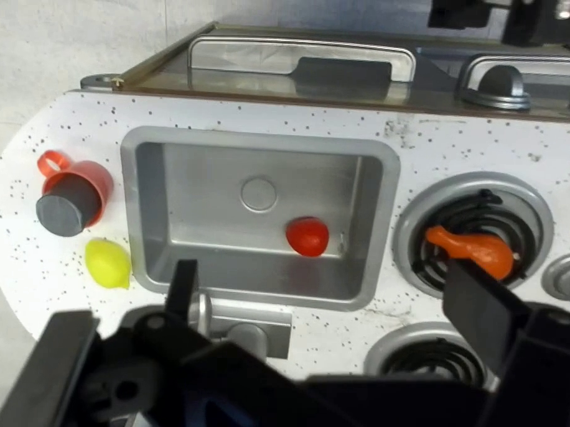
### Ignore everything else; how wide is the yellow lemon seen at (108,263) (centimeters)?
~4 centimeters

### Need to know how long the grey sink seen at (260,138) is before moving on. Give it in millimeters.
~251 millimeters

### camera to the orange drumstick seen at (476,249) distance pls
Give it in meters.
~0.37 meters

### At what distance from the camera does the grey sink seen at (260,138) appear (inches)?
~15 inches

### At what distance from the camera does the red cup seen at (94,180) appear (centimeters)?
~42 centimeters

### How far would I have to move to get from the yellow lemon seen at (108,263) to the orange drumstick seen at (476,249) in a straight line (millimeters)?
~336 millimeters

